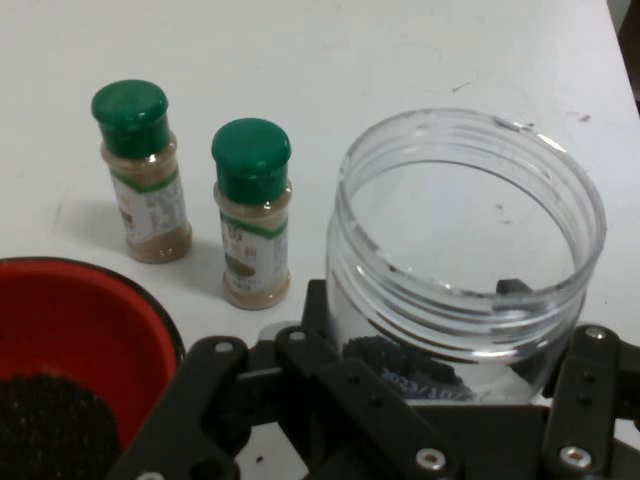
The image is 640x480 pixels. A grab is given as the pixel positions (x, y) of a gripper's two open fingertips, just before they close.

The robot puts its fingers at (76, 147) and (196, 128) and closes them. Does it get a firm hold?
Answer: Yes

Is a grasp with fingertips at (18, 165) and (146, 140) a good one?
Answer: No

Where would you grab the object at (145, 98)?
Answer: [[78, 158], [198, 138]]

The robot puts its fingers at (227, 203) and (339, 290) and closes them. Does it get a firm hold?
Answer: No

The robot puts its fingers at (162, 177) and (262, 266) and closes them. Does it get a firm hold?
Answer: No

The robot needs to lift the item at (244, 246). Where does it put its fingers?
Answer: [[189, 194], [312, 187]]

